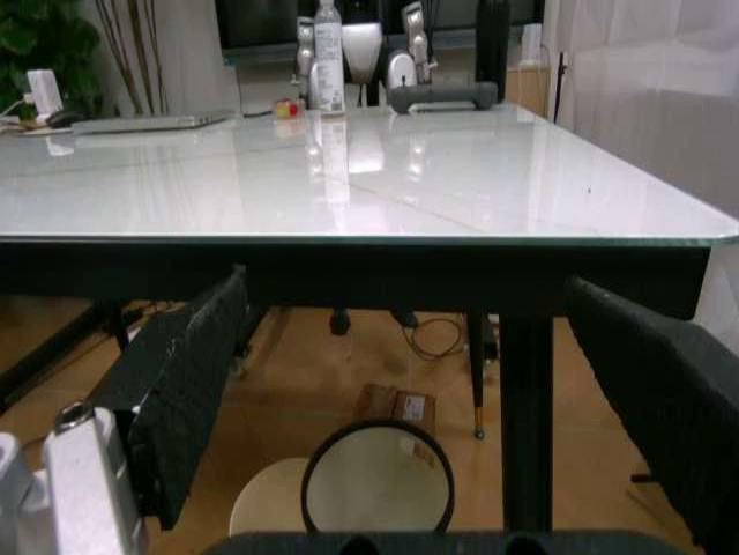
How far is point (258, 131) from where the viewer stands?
0.70m

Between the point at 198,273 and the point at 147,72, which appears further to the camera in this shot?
the point at 147,72

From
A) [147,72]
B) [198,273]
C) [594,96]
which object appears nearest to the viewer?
[198,273]

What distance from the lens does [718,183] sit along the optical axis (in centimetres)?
97.9

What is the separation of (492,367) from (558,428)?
33.7cm

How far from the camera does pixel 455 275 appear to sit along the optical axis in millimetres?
245

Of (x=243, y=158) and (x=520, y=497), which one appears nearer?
(x=520, y=497)

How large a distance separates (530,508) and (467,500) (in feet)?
2.50

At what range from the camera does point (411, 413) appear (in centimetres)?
104.1

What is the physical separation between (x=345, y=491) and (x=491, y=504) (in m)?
0.58

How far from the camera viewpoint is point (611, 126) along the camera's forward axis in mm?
1461

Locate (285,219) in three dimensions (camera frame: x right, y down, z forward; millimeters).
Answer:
(-62, -35, 288)

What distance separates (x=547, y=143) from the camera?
44.1cm

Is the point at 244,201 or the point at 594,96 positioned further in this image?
the point at 594,96

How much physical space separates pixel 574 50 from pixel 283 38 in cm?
165.8

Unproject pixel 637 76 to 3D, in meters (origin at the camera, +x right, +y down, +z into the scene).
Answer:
(0.955, -0.535, 1.298)

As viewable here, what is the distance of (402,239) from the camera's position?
0.799 feet

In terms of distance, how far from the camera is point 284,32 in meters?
2.35

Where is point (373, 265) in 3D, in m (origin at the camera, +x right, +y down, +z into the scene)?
(0.005, -0.008, 0.252)

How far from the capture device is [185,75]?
2651 millimetres

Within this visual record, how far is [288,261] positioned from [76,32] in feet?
10.00

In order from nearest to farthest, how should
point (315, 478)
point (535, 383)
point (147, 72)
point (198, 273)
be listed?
point (198, 273) → point (535, 383) → point (315, 478) → point (147, 72)

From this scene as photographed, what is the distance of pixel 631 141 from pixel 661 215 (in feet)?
4.55
